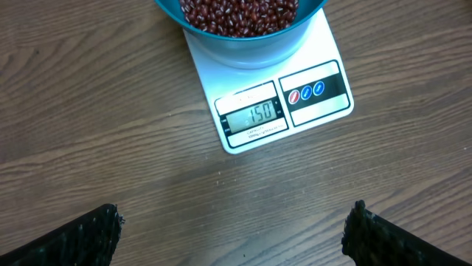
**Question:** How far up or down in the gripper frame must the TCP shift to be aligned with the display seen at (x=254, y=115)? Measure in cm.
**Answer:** In gripper coordinates, the vertical correction needed to align with the display seen at (x=254, y=115) is 2.4 centimeters down.

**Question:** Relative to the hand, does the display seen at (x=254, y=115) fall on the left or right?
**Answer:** Relative to my fingers, the display seen at (x=254, y=115) is on my right.

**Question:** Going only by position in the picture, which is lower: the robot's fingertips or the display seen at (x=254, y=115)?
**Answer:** The robot's fingertips are lower in the picture.

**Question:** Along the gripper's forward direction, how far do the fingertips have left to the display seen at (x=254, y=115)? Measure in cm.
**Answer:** Along where the gripper points, the separation between its tips and the display seen at (x=254, y=115) is 17.1 centimeters.

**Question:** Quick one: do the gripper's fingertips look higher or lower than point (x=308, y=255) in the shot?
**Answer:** In the shot, the gripper's fingertips appear higher than point (x=308, y=255).

